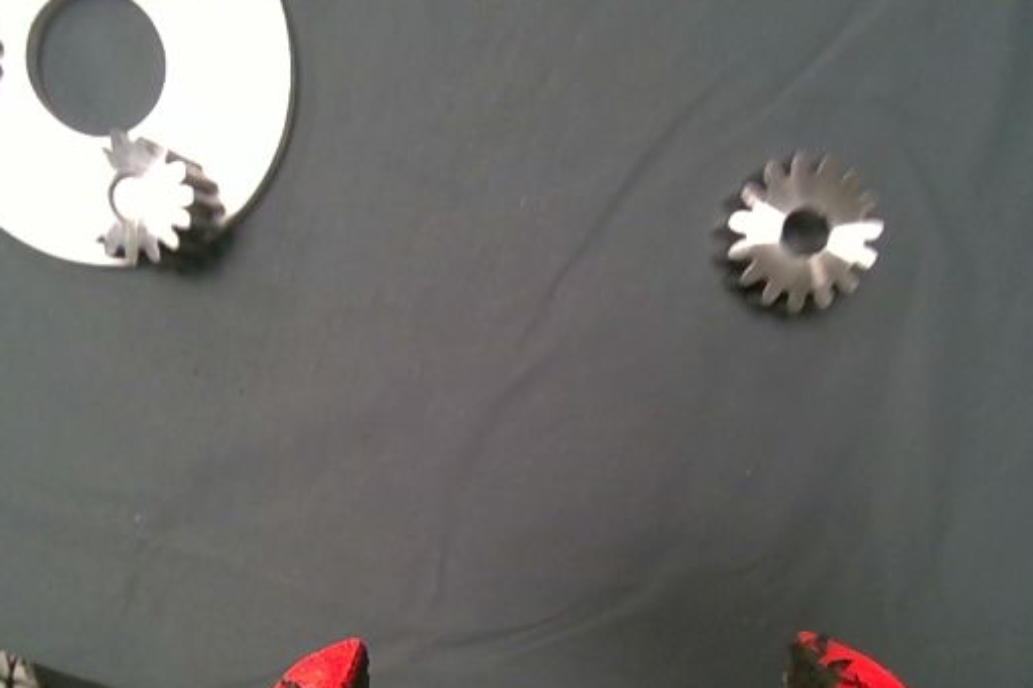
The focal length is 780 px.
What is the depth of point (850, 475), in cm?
31.3
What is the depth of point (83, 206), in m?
0.28
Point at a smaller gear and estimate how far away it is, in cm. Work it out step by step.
Pixel: (808, 228)
Endpoints: (751, 285), (858, 178)
Span in pixels = sqrt((858 - 751)^2 + (285 - 178)^2) = 151 px
True span ≈ 5.8 cm
Distance = focal length * true span / span in pixels = 780 * 5.8 / 151 = 30.0 cm
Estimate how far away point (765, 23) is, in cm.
28.5
